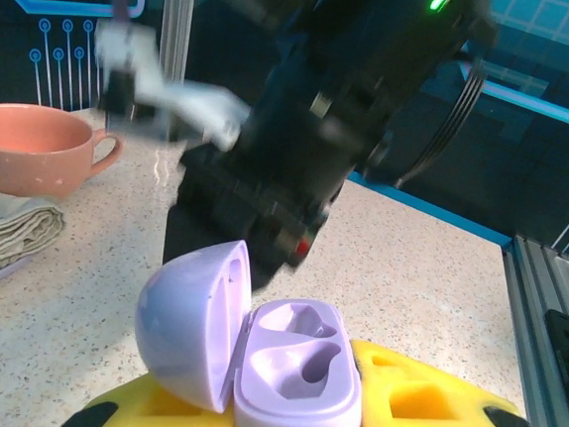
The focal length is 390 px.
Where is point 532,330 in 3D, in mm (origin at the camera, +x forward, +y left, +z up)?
(449, -298, -140)

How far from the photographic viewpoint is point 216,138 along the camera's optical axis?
0.175 metres

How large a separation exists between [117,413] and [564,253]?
2.560ft

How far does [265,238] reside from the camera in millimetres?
162

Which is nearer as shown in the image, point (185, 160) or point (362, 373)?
point (362, 373)

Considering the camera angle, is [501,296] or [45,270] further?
[501,296]

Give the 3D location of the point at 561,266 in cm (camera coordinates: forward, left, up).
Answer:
(60.5, -44.8, -8.5)

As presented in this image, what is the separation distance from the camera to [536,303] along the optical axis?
0.498m

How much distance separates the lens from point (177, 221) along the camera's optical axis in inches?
7.12

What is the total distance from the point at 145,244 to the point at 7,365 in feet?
0.536

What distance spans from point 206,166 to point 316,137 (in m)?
0.046

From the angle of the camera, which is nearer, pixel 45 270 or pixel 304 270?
pixel 45 270

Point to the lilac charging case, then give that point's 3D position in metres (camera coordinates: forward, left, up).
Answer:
(298, 381), at (0.064, -0.002, -0.028)

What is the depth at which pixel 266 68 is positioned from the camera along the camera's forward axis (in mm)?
734

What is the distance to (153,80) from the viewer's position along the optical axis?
0.596 ft

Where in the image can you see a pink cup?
[26,149]

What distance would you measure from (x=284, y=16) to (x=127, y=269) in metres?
0.298

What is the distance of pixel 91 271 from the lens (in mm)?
353

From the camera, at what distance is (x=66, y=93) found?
0.617 meters
